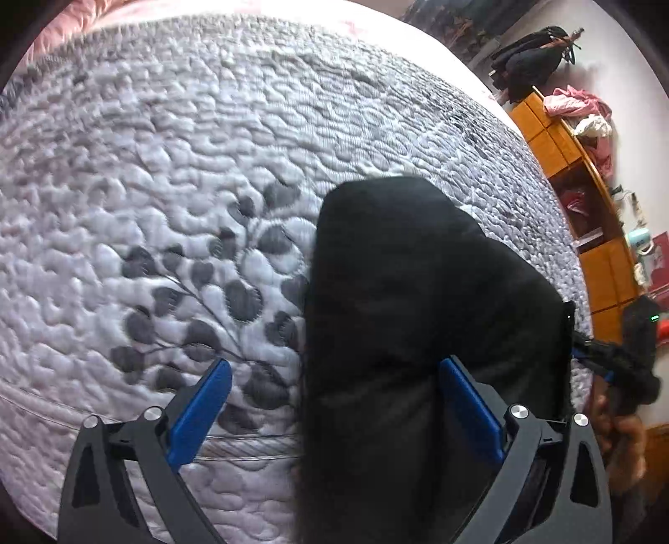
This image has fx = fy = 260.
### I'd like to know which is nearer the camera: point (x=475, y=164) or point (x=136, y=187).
point (x=136, y=187)

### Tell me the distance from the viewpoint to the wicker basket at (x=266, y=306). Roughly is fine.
I don't see the wicker basket anywhere in the frame.

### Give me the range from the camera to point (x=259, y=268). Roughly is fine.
14 cm

